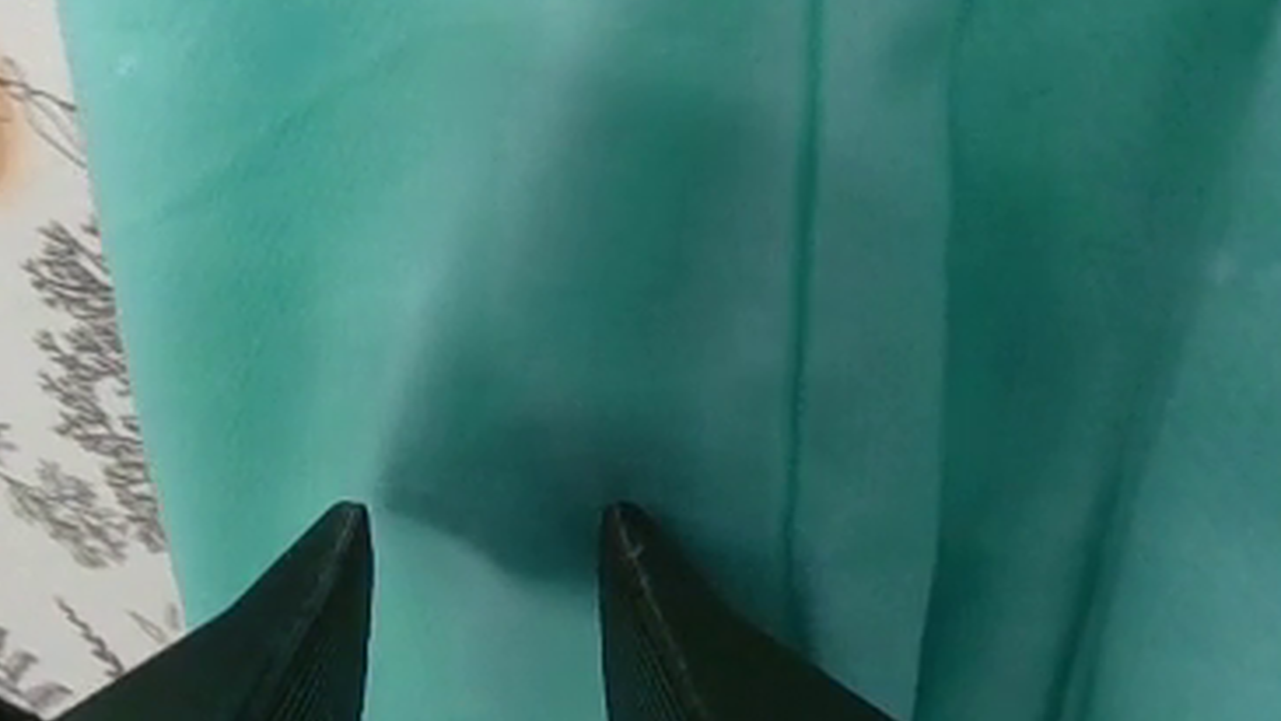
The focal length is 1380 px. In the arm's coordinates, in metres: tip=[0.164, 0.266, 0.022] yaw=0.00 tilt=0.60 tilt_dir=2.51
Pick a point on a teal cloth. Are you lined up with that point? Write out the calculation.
Teal cloth: pixel (894, 43)
Where the gripper would land, going straight down: (525, 488)
Error right in the image ≈ 0.033 m
Error up in the image ≈ 0.056 m
Image right, in the arm's axes = (cos(yaw), sin(yaw)) = (cos(0.00), sin(0.00)) = (1.000, 0.000)
Image up, in the arm's axes = (-sin(yaw), cos(yaw)) = (0.000, 1.000)
Move = error right * image right + error up * image up = 0.033 * (1.000, 0.000) + 0.056 * (0.000, 1.000) = (0.033, 0.056) m
Goal = tip + move = (0.164, 0.266) + (0.033, 0.056) = (0.197, 0.322) m
Distance to move = sqrt(0.033^2 + 0.056^2) = 0.065 m
Lined up (within 0.02 m)? 0.065 >= 0.02, so no
